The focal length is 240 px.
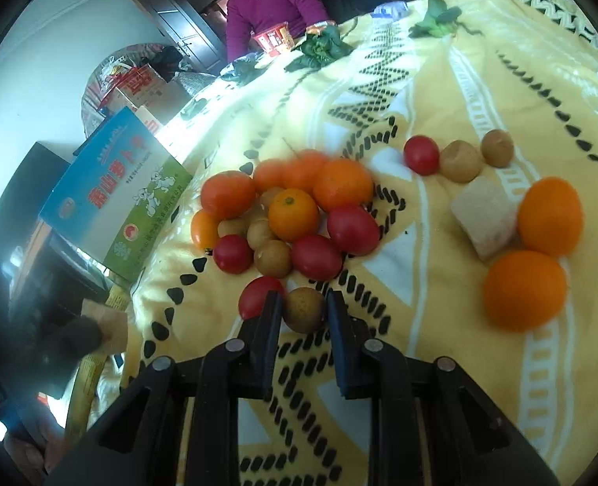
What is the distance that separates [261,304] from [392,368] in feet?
0.271

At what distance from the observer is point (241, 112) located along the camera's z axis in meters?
0.317

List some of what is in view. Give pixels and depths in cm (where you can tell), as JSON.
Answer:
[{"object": "red cherry tomato", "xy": [259, 297]}, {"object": "small brown longan-like fruit", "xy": [303, 309], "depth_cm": 11.2}]

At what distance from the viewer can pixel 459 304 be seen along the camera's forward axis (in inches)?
3.43

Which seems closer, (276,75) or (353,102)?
(353,102)

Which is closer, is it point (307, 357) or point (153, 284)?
point (307, 357)

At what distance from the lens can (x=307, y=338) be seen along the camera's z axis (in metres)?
0.117

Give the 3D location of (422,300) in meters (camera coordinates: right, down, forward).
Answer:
(0.057, 0.026, 0.099)

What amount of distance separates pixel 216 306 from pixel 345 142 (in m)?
0.152

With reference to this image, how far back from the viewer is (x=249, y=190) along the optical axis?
0.591ft

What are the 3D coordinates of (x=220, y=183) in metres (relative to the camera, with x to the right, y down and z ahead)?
(-0.059, -0.044, 0.172)

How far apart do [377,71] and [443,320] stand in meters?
0.304

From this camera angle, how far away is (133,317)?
199 mm

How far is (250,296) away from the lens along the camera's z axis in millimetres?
134

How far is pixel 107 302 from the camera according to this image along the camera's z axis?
7.76 inches

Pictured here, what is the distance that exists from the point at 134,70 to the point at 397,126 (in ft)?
6.481

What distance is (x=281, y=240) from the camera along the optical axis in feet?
0.505

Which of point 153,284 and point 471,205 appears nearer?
point 471,205
